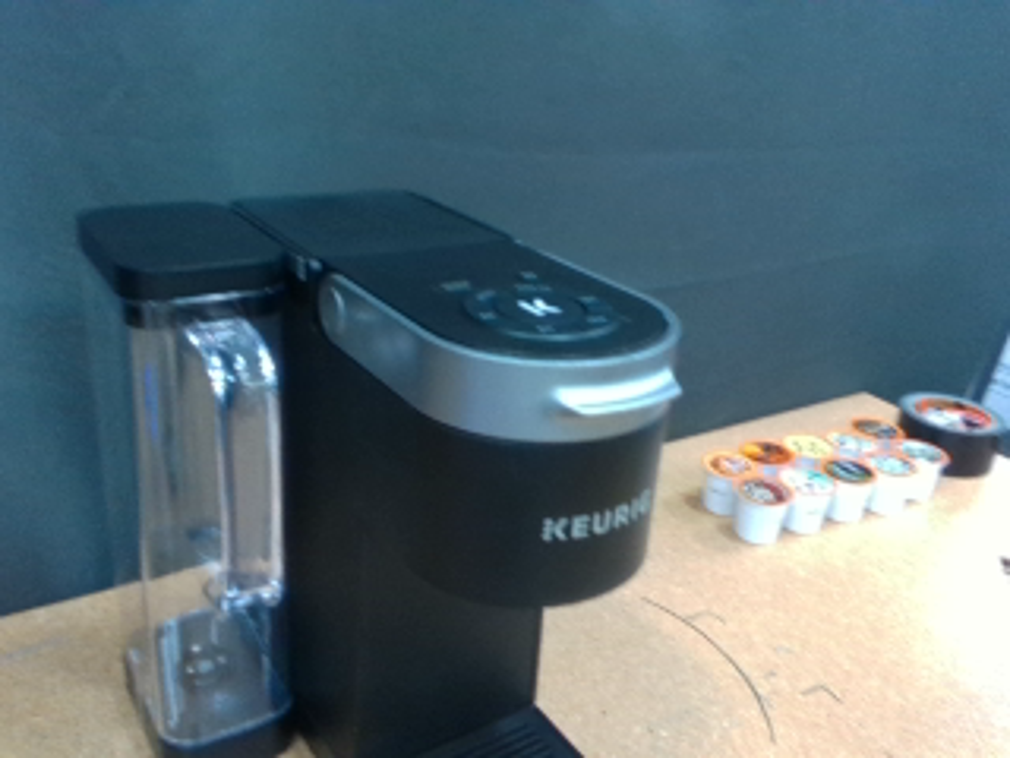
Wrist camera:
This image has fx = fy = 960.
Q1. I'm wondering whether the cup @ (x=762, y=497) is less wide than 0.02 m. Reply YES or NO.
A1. NO

